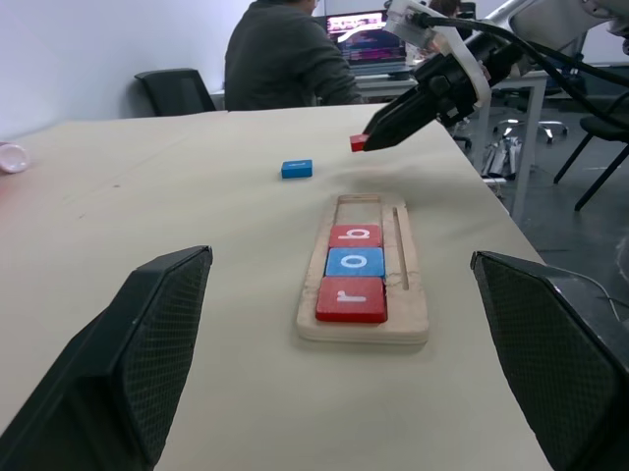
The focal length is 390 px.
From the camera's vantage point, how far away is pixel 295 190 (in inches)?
13.93

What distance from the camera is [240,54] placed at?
0.98m

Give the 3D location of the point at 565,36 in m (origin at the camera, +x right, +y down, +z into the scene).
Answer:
(0.192, -0.156, 0.291)

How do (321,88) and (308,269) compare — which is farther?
(321,88)

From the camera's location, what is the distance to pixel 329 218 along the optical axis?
0.28 m

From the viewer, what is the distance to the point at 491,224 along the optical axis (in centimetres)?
27.1

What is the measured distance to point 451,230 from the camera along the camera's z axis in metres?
0.27

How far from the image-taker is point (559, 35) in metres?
0.29

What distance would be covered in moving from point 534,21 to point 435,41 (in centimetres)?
7.4

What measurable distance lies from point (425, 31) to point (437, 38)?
1.1cm

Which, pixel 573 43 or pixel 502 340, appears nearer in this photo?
pixel 502 340

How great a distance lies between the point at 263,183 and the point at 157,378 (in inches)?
12.73

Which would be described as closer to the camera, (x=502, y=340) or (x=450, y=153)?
(x=502, y=340)

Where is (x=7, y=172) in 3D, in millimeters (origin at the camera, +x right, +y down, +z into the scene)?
(-387, -84, 475)

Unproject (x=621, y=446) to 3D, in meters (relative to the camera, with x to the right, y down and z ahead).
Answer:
(0.046, 0.031, 0.057)

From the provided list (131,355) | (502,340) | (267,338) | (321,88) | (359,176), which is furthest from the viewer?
(321,88)

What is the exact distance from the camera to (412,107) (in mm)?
329

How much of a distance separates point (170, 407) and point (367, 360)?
11.0 cm

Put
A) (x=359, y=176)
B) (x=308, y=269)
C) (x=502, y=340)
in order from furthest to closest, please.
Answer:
(x=359, y=176) → (x=308, y=269) → (x=502, y=340)

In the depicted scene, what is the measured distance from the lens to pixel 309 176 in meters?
0.38

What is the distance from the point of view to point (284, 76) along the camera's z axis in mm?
974

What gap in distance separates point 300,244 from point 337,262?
0.05 meters

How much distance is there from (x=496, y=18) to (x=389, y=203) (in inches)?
6.80
